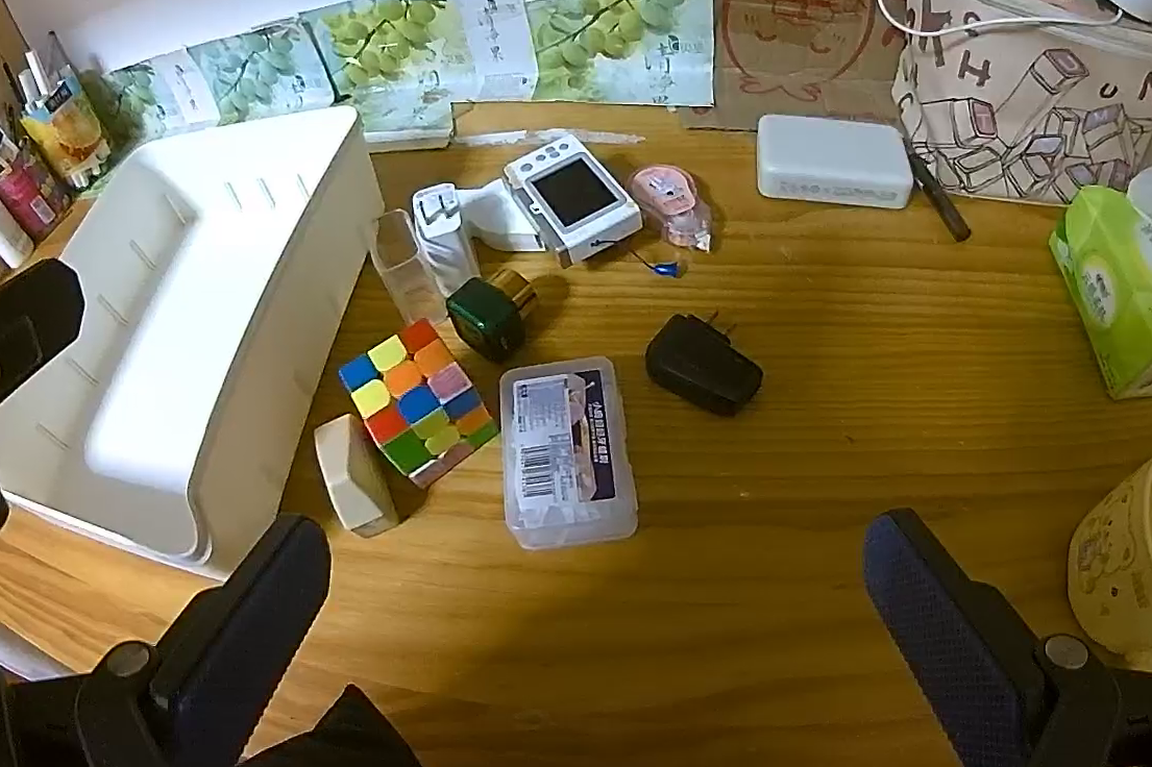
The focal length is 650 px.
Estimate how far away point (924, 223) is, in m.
0.420
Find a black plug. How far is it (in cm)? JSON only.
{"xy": [695, 364], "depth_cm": 34.5}
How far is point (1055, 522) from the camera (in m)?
0.284
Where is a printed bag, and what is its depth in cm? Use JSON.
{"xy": [1026, 114], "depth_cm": 36.3}
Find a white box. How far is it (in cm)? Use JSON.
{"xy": [221, 255], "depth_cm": 47.3}
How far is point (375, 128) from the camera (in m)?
0.551
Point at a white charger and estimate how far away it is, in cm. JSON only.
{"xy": [806, 156], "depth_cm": 42.8}
